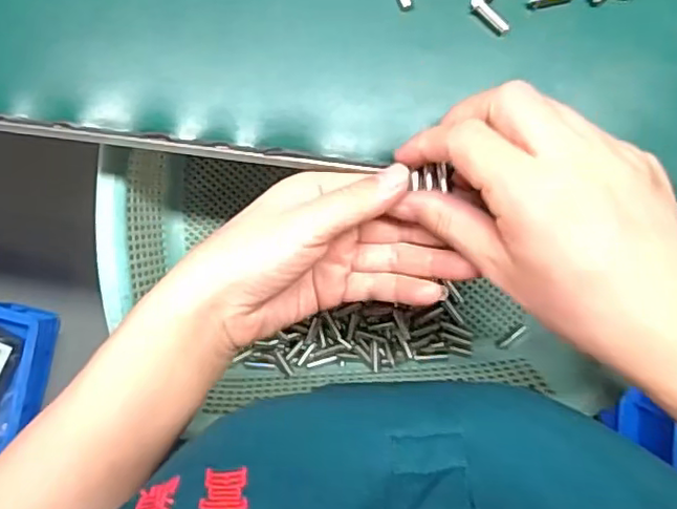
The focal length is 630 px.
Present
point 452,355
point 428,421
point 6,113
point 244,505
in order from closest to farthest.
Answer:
point 244,505
point 428,421
point 6,113
point 452,355

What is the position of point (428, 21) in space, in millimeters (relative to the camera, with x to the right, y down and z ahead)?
(43, -115, 315)

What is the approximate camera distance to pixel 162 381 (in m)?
0.297

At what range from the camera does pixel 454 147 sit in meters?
0.268

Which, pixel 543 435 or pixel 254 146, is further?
pixel 254 146

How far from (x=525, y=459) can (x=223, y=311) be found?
0.447 feet

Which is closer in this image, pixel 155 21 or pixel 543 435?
pixel 543 435

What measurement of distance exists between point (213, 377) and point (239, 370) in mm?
120

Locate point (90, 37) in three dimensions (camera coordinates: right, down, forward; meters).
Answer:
(-0.130, -0.114, 0.308)

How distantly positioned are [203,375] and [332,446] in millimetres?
93

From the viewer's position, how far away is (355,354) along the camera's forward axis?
44.3 centimetres

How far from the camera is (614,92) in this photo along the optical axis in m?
0.324

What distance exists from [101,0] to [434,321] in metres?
0.293

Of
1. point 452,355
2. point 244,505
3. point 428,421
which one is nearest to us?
point 244,505

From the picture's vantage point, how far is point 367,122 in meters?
0.312

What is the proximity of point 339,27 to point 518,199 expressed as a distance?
12.8 centimetres

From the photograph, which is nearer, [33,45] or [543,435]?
[543,435]

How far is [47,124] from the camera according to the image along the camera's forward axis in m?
0.301

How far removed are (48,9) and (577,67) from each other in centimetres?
27.2

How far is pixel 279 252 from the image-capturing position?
0.936 ft

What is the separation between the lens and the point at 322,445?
0.245 meters

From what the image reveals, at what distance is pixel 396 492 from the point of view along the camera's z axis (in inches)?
8.91

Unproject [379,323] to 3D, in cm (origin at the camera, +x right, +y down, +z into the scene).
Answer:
(2.6, 4.6, 44.7)
